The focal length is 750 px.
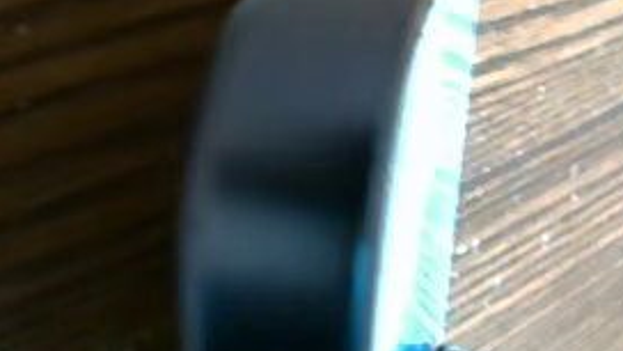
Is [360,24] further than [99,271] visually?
No

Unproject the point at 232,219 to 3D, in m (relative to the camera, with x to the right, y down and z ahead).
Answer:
(-0.005, 0.003, 0.048)

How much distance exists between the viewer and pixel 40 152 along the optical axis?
7.6cm

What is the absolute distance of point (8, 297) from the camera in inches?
3.19

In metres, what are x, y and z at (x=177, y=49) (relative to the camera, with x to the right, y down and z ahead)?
(-0.014, -0.014, 0.079)

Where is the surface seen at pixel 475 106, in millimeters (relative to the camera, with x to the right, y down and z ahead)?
(25, -10, 112)

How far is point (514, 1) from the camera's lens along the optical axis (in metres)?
0.107

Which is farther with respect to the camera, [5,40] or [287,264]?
[5,40]

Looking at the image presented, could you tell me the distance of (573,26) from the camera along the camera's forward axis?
4.62 inches

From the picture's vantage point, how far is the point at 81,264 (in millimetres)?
85

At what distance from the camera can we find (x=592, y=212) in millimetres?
147

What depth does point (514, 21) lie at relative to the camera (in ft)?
0.357

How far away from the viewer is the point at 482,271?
0.133 metres

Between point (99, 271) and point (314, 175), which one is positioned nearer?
point (314, 175)

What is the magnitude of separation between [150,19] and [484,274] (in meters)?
0.083

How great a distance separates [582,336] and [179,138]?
0.122m

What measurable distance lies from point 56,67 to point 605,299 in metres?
0.139

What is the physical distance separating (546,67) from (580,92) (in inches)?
0.51

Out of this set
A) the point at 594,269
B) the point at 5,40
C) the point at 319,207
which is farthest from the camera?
the point at 594,269

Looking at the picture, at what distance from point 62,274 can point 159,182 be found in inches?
0.57

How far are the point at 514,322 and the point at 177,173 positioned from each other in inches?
3.47

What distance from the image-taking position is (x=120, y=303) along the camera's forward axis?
0.090 metres

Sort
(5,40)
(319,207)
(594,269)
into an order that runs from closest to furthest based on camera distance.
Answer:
(319,207), (5,40), (594,269)
